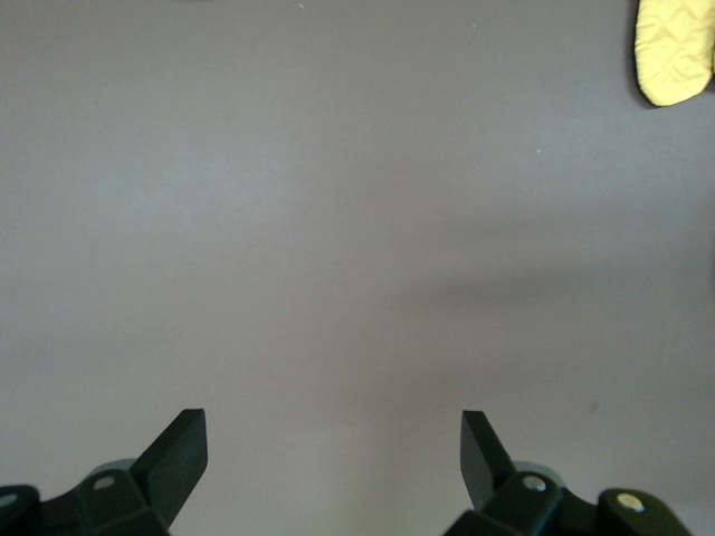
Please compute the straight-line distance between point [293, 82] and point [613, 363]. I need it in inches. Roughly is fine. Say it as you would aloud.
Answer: Twenty-three inches
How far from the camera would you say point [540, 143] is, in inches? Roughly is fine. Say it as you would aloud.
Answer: Twenty-two inches
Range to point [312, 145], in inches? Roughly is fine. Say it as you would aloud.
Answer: Twenty-two inches
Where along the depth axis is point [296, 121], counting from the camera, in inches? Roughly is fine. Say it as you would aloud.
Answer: Twenty-two inches
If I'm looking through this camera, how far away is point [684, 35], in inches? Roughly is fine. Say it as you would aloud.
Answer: Twenty-one inches
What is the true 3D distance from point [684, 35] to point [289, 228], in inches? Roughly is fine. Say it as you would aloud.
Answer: Twenty-two inches
